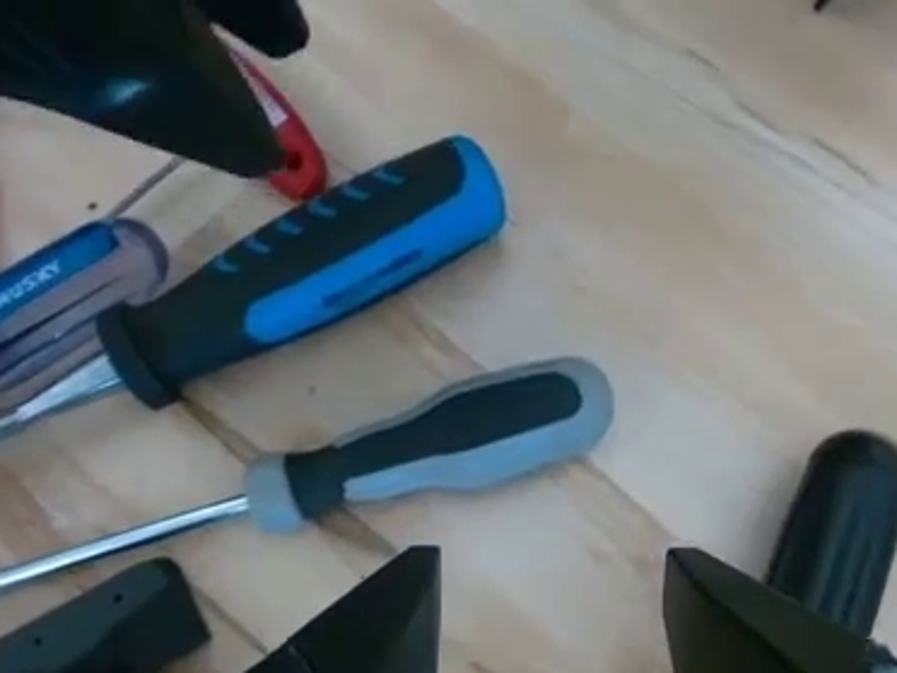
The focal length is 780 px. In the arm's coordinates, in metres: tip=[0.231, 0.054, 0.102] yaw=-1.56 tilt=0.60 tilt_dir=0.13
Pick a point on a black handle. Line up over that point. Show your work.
Black handle: at (837, 519)
Going straight down, the gripper lands at: (555, 599)
Gap right in the image ≈ 0.071 m
Gap up in the image ≈ 0.018 m
Image right, in the arm's axes = (cos(yaw), sin(yaw)) = (cos(-1.56), sin(-1.56)) = (0.011, -1.000)
Image up, in the arm's axes = (-sin(yaw), cos(yaw)) = (1.000, 0.011)
Move = gap right × image right + gap up × image up = 0.071 × (0.011, -1.000) + 0.018 × (1.000, 0.011) = (0.019, -0.071) m
Goal = tip + move = (0.231, 0.054) + (0.019, -0.071) = (0.250, -0.017) m
Distance to move = √(0.019² + (-0.071)²) = 0.073 m
Lined up before moving (within 0.02 m)? 0.073 ≥ 0.02, so no
